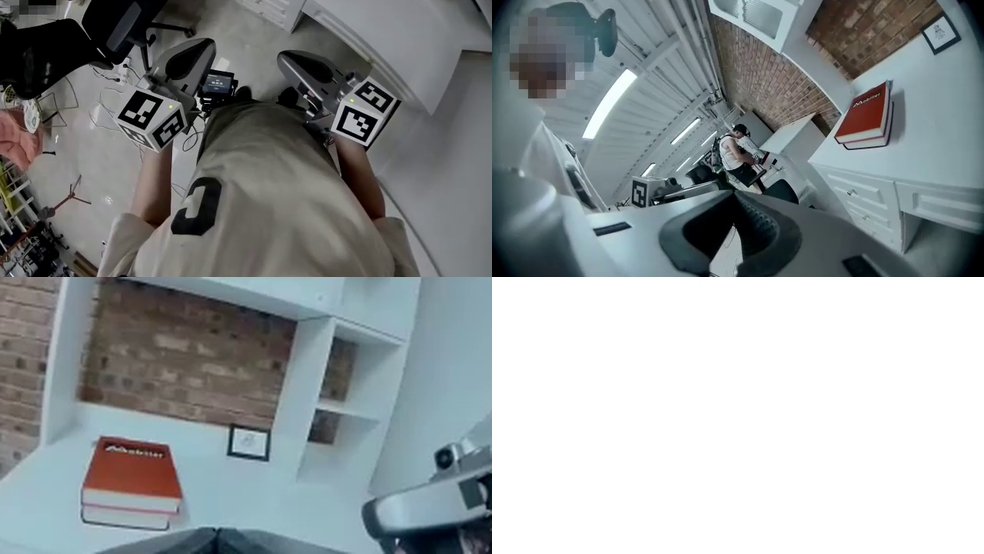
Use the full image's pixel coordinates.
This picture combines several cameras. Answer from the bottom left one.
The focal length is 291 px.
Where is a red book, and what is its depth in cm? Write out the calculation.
Position in the image: (131, 474)
Edges: (88, 470), (177, 480)
Size in the image = √((177 - 88)² + (480 - 470)²) = 90 px
True size ≈ 16.4 cm
Distance from the camera = focal length · true size / size in the image = 291 · 16.4 / 90 = 53.0 cm
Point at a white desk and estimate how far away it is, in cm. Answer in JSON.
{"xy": [43, 520], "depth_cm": 42.8}
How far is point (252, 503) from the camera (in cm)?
66.6
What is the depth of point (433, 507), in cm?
14.2
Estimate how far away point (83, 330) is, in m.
0.853
